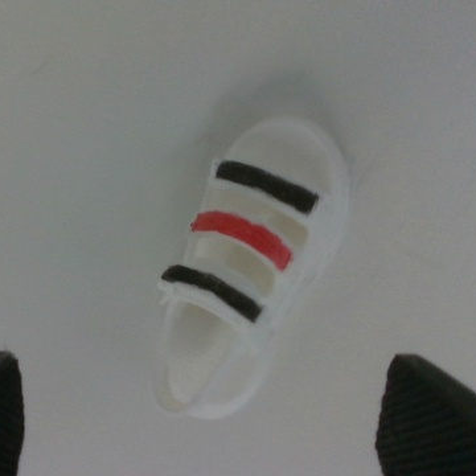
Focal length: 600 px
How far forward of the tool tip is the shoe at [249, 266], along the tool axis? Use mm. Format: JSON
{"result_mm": 107}
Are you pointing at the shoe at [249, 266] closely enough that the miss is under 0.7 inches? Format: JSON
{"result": false}
